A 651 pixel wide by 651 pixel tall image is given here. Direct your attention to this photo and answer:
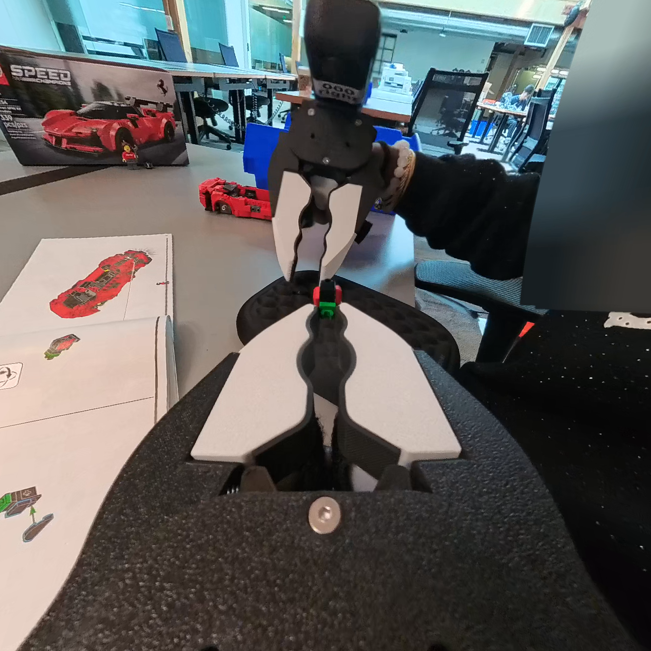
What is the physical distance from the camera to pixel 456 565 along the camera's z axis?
1.71 inches

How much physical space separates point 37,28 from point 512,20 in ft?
23.990

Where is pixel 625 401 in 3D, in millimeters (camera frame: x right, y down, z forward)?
(180, 46, 164)

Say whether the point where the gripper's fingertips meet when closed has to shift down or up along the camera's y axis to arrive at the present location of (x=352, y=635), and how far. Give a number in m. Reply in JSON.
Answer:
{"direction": "down", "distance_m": 0.051}

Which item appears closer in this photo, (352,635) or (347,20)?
(352,635)

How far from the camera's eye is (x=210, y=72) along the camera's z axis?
250.7 centimetres

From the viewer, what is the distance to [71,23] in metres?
3.612

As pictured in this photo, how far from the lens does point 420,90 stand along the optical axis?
7.304 feet

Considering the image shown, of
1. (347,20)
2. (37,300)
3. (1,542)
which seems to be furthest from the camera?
(37,300)

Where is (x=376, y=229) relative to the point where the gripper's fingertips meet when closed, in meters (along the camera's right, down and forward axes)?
(0.082, -0.145, 0.292)

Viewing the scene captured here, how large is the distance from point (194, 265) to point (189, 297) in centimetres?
5.9

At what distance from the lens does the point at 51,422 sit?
0.499ft

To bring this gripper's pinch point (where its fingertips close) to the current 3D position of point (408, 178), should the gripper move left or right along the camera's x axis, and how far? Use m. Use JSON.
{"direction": "right", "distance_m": 0.093}

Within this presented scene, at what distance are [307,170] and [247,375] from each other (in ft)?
0.682

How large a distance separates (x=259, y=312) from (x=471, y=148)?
6.263 metres

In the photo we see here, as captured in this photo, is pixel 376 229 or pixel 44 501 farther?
pixel 376 229

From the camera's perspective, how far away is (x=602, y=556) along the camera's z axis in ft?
0.446

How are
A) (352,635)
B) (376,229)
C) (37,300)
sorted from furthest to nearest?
(376,229) → (37,300) → (352,635)

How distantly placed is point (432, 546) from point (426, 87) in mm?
2924

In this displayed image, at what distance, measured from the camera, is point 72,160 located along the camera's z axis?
0.482 metres

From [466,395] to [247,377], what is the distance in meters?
0.065

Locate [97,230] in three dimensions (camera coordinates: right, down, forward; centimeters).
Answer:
(-27.6, -11.5, 33.0)

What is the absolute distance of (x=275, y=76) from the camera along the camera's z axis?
365.9 cm

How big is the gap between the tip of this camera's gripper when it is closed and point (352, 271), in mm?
198

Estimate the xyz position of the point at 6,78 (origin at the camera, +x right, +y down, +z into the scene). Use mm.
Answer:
(-467, -362, 400)

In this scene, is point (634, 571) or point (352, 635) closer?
point (352, 635)

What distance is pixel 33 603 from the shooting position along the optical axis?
0.107m
